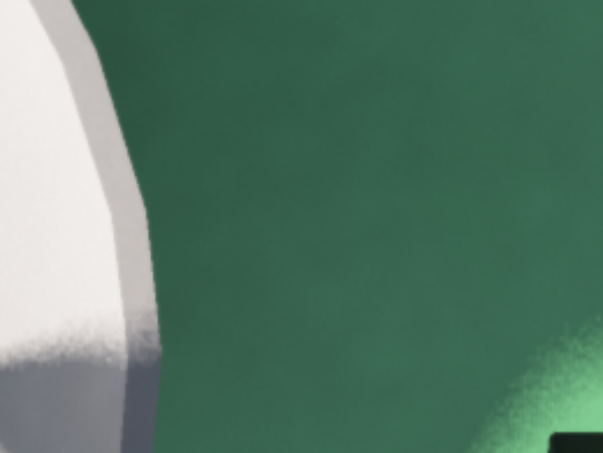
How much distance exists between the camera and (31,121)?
0.103m

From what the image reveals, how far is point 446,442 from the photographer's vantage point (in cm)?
15.1

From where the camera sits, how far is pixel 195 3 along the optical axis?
123 mm

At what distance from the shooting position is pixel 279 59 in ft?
0.413

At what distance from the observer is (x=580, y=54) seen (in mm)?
126
